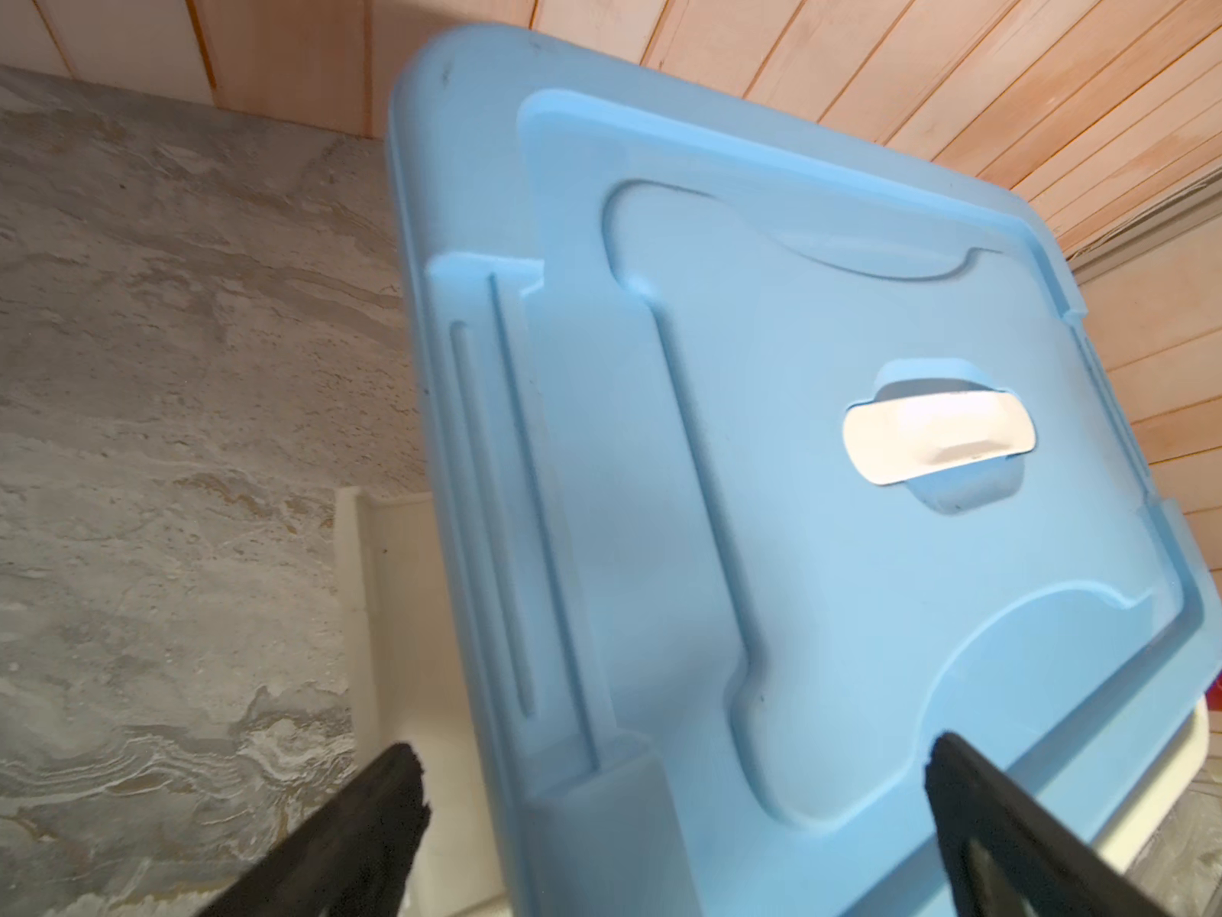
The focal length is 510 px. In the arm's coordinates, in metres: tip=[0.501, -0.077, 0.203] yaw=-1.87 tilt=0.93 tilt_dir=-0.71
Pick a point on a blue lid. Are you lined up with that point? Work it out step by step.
Blue lid: pixel (690, 272)
Where the gripper would land if lowered vertically: (650, 765)
Offset right in the picture ≈ 0.011 m
Offset up in the picture ≈ 0.114 m
Picture right, in the arm's axes = (cos(yaw), sin(yaw)) = (cos(-1.87), sin(-1.87)) = (-0.295, -0.956)
Picture up, in the arm's axes = (-sin(yaw), cos(yaw)) = (0.956, -0.295)
Move = offset right * picture right + offset up * picture up = 0.011 * (-0.295, -0.956) + 0.114 * (0.956, -0.295) = (0.106, -0.044) m
New position = tip + move = (0.501, -0.077) + (0.106, -0.044) = (0.607, -0.121) m
Distance to move = sqrt(0.106^2 + (-0.044)^2) = 0.115 m
Lined up (within 0.02 m)? 0.115 >= 0.02, so no
